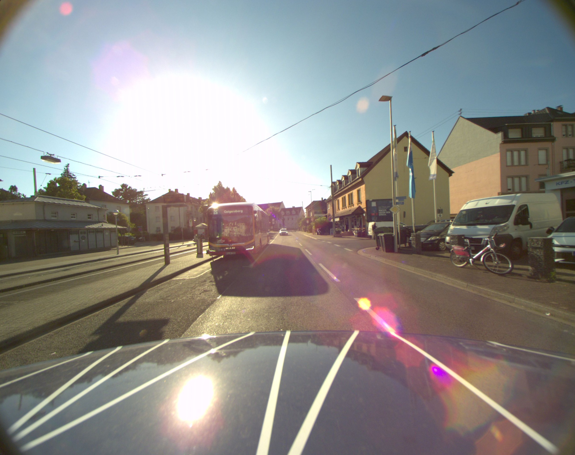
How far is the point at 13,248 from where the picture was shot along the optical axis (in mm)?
18596

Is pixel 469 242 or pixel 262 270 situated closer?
pixel 469 242

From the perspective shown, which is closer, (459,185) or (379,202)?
(379,202)

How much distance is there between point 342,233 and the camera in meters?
31.1

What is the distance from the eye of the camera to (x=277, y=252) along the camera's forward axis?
14325 mm

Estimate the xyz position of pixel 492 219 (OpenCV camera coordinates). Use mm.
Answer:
(8689, -433, 8603)

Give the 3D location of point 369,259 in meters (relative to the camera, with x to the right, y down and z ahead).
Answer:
(4.15, 1.53, 10.35)

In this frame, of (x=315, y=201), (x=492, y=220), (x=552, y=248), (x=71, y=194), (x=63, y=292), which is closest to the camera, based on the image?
(x=552, y=248)

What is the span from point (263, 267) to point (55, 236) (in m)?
26.9

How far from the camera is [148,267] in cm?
1042

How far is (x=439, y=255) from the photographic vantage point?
970 centimetres

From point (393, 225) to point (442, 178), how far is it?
1111 cm

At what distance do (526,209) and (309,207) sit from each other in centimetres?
6909

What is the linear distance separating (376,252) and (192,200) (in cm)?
6360

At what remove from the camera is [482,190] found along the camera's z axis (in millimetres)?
28564

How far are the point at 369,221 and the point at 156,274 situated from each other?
2365cm

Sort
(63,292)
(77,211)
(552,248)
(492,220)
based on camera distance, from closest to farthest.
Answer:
(552,248)
(63,292)
(492,220)
(77,211)

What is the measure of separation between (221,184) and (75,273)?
47.7 metres

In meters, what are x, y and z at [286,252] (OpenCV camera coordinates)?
(-0.15, 1.58, 13.91)

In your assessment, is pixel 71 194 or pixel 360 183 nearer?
pixel 360 183

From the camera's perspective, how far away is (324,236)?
30.9 metres

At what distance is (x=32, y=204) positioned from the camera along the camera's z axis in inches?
804

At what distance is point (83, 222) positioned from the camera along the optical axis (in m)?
25.1
